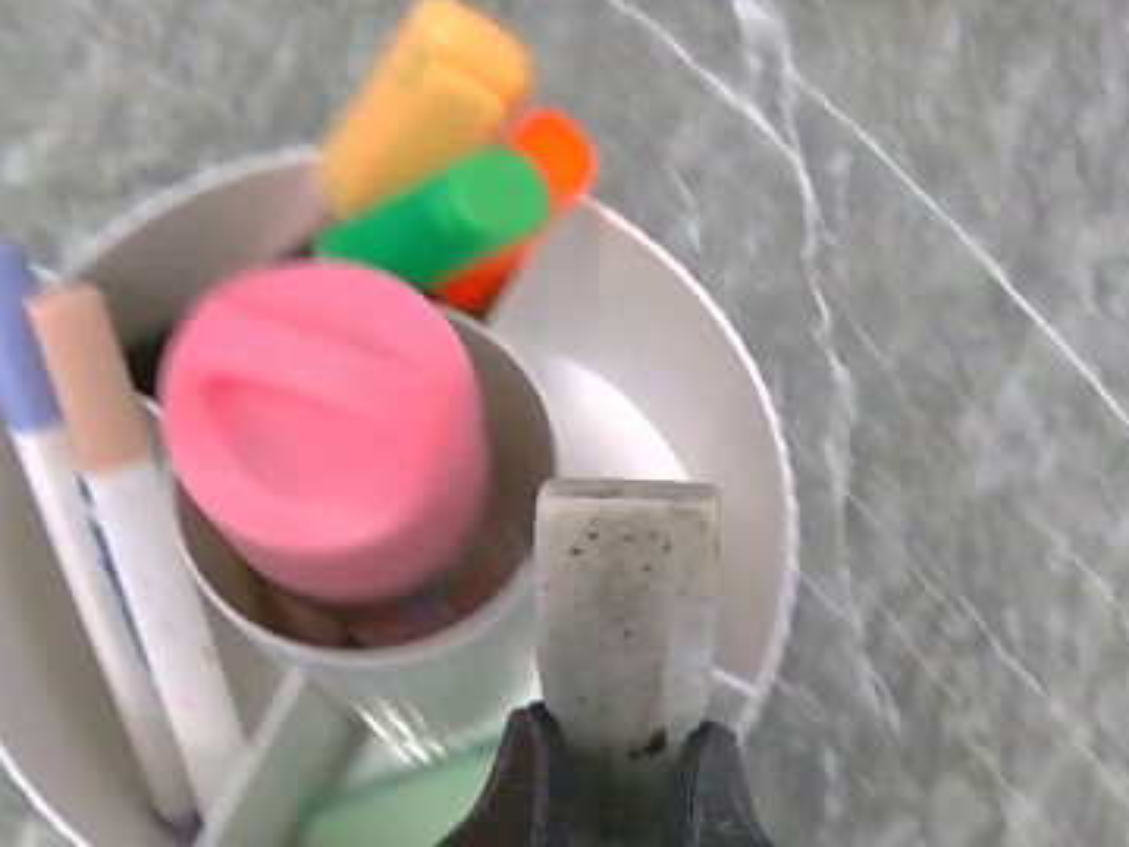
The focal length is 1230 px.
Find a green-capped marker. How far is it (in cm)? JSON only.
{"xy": [481, 205], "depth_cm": 19.3}
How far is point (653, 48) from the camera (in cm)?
35.7
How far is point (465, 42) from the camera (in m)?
0.204
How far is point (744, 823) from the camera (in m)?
0.108
